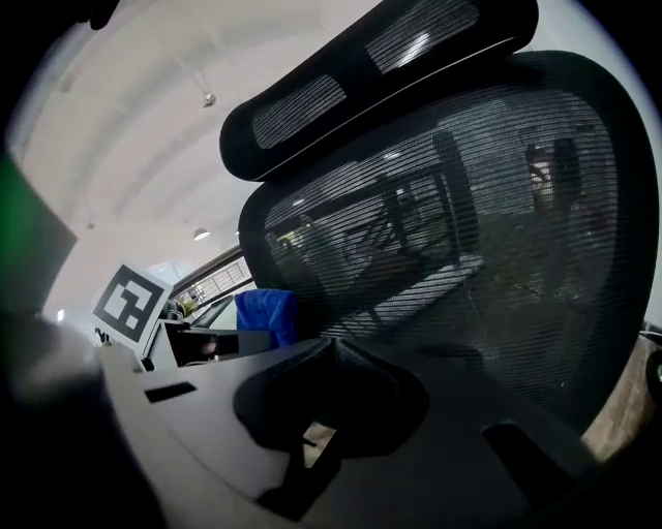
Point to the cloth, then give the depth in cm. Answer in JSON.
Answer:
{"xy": [267, 315], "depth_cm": 18.0}

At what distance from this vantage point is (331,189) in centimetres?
14.8

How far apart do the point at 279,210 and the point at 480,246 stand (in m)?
0.213

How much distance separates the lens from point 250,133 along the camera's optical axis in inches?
5.91

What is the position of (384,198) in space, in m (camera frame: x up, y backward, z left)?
(0.057, -0.127, -0.042)

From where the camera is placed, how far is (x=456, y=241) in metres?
0.107

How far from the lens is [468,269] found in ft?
0.349

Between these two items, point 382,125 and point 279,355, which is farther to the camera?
point 382,125

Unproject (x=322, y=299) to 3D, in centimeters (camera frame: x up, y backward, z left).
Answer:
(-4.3, -18.7, 1.6)

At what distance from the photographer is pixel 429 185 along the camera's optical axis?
0.107m

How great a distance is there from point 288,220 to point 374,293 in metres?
0.133

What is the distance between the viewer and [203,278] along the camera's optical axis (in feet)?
2.892

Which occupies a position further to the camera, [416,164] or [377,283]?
[377,283]

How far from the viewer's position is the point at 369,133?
0.115 m

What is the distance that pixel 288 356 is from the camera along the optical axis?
0.074 m

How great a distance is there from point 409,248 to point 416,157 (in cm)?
7.7

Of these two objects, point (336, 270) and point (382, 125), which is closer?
point (382, 125)

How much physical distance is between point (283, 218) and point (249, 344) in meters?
0.152
